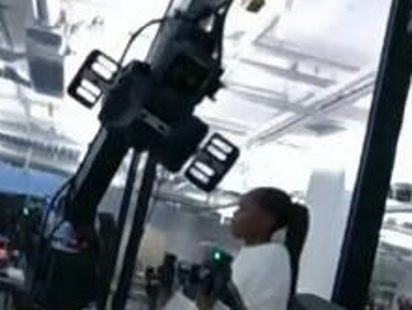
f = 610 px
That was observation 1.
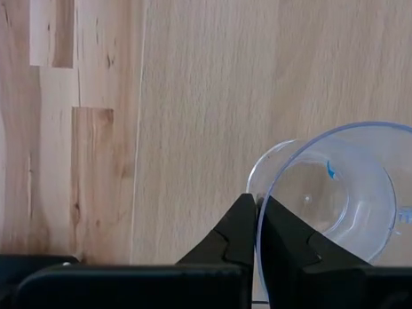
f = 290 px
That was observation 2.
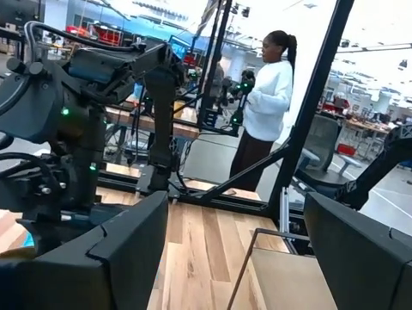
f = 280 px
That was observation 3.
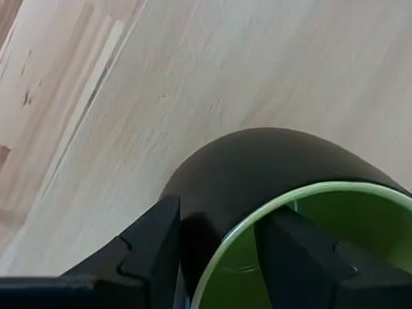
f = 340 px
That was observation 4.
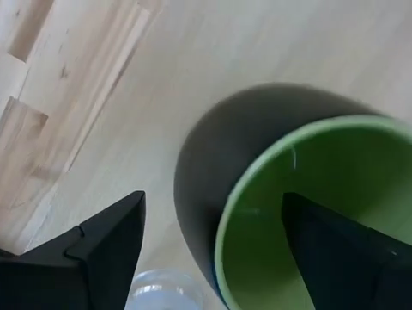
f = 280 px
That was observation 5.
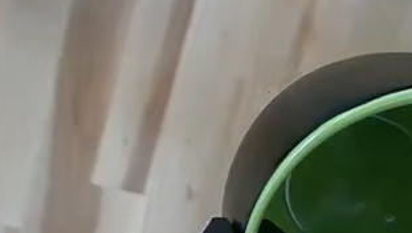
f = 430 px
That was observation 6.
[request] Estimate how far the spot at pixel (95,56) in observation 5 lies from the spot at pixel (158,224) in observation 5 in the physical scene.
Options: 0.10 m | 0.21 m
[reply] 0.21 m
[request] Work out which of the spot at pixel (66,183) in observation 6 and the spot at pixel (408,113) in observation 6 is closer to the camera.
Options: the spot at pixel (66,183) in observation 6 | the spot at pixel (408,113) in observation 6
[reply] the spot at pixel (408,113) in observation 6
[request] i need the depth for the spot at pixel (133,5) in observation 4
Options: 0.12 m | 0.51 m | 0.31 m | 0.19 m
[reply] 0.31 m
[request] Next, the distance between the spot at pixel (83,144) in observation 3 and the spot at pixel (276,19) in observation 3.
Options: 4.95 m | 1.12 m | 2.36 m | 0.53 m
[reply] 4.95 m
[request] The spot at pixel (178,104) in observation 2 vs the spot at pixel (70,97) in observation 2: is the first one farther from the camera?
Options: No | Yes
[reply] No
